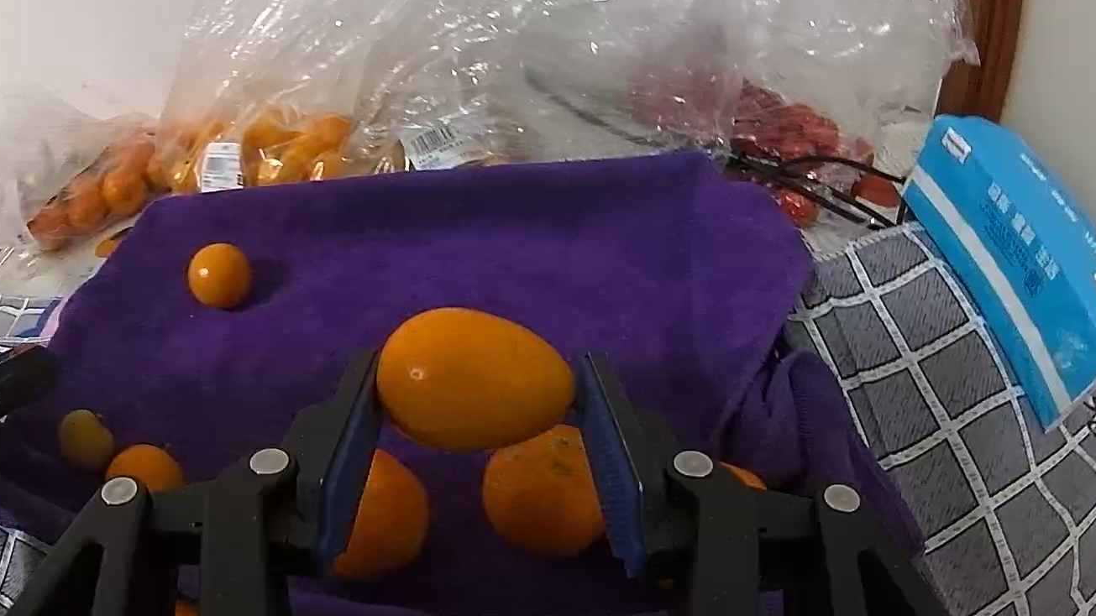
Q: From the camera, how far is the round orange at (389, 531)?
A: Somewhere near 12.5 centimetres.
Q: From the camera, how far is the oval orange fruit at (464, 380)?
A: Somewhere near 9.8 centimetres.
Q: The oval orange fruit at (464, 380) less wide than 10 centimetres?
A: yes
